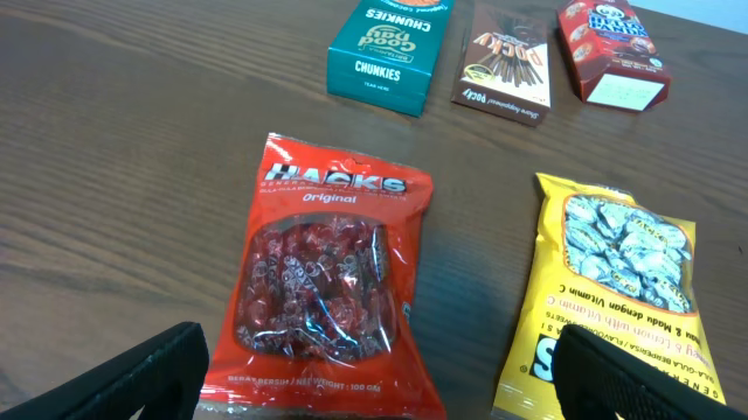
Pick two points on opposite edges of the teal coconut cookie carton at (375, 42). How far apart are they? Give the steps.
Real span ≈ 7.6 cm
Edges: (339, 33), (436, 58)
Span in the image = √((436 - 339)² + (58 - 33)²) = 100 px
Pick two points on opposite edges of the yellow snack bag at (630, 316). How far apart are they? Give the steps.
Real span ≈ 9.2 cm
Edges: (526, 296), (703, 330)
Span in the image = √((703 - 526)² + (330 - 296)²) = 180 px
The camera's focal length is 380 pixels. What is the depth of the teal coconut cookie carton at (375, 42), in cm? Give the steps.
Distance from the camera = focal length × real span / span in the image = 380 × 7.6 / 100 = 28.9 cm
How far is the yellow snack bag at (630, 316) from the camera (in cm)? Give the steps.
Distance from the camera = focal length × real span / span in the image = 380 × 9.2 / 180 = 19.4 cm
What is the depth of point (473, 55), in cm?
32.3
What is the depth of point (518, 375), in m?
0.19
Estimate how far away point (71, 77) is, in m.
0.28
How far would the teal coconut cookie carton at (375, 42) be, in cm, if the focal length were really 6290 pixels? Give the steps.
Distance from the camera = focal length × real span / span in the image = 6290 × 7.6 / 100 = 478.0 cm
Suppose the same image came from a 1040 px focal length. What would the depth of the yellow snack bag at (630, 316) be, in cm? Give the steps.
Distance from the camera = focal length × real span / span in the image = 1040 × 9.2 / 180 = 53.2 cm
